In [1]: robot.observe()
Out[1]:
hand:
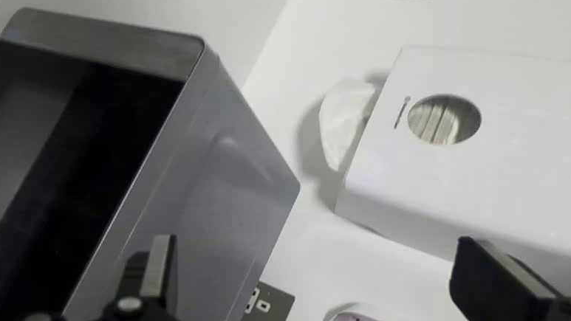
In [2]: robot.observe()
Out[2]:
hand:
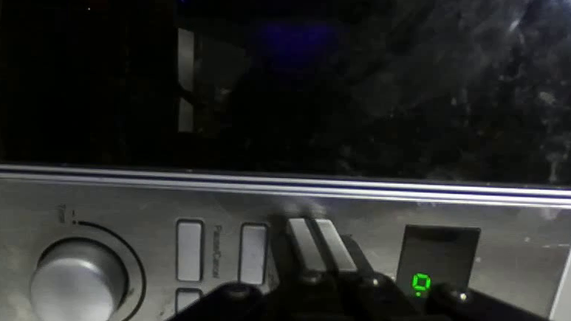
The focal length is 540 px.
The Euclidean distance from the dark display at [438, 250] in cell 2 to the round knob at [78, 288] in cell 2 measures 12.2 cm.
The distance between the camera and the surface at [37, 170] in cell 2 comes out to 17.4 cm.
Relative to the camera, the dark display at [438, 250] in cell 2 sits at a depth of 18.8 cm.
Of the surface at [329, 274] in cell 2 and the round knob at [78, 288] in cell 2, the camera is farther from the round knob at [78, 288] in cell 2.
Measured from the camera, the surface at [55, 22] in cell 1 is 48.0 cm away.
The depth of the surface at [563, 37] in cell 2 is 16.9 cm.
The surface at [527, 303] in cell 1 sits 13.6 cm from the camera.
